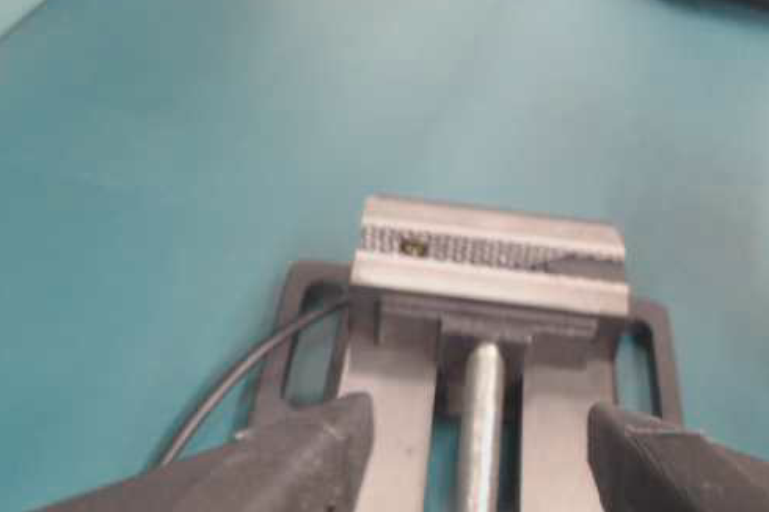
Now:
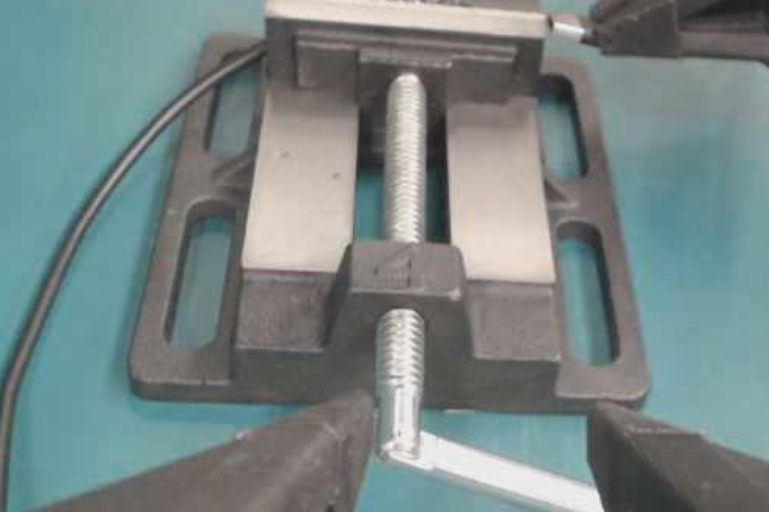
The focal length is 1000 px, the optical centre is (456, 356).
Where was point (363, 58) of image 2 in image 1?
[444, 328]
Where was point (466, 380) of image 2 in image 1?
out of view
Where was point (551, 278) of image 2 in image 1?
out of view
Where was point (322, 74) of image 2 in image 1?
[403, 334]
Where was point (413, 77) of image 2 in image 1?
[493, 351]
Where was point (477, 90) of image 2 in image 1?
[556, 357]
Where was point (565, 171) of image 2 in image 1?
hidden
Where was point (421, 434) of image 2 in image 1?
out of view
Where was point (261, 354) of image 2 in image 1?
out of view
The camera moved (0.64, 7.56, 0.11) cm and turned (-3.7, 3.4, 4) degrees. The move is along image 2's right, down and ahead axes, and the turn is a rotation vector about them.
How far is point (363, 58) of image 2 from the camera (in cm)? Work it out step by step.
In image 1: (444, 328)
Lens distortion: small
With the camera's turn undone = (444, 328) rotated by (3.7, -3.4, -4) degrees = (380, 266)
Disparity in y = 266 - 58 = 208 px
Pixels from centre = 266 - 356 = -90 px
Depth = (focal length * move down - pixels from centre * move ahead) / disparity = (1000 * 7.56 - (-90) * 0.11) / 208 = (7560 - (-9.9)) / 208 = 7569.9 / 208 = 36.4 cm
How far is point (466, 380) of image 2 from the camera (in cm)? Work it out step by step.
In image 1: out of view, so can't triangulate
Estimated depth ≈ 31.2 cm
